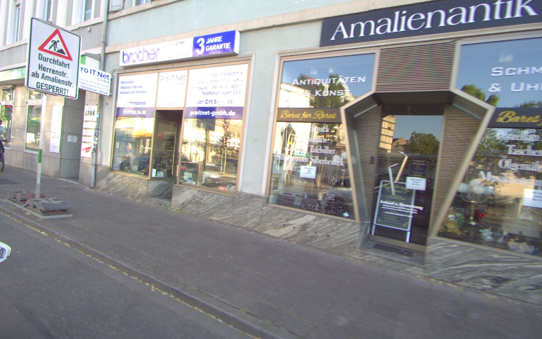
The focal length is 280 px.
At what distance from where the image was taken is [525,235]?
4250 millimetres

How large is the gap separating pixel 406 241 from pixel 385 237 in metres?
0.38

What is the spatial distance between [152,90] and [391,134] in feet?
25.3

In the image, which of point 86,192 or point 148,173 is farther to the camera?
point 86,192

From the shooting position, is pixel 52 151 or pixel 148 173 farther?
pixel 52 151

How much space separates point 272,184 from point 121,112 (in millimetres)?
5227

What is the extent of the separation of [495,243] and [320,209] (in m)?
2.73

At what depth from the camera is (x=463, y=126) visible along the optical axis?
4469 millimetres

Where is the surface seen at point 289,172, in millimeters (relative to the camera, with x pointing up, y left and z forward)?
(105, -367, 6024)

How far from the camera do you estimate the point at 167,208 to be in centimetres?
664

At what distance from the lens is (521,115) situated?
352cm

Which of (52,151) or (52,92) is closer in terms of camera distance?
(52,92)

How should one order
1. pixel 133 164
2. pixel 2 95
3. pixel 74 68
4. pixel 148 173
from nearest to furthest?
pixel 74 68
pixel 148 173
pixel 133 164
pixel 2 95

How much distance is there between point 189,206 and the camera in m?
6.31

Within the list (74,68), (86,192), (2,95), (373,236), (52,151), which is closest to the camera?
(373,236)

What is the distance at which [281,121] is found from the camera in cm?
532

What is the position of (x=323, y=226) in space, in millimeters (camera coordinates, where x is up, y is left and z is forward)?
(-798, -872, 4718)

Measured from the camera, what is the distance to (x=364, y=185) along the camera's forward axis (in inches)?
204

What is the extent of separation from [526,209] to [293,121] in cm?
391

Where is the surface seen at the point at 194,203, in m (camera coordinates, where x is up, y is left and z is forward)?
(-0.58, 1.73, 6.26)

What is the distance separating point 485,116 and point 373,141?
167cm

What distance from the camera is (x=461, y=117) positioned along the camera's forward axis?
4.47m

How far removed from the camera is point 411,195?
5.20 meters
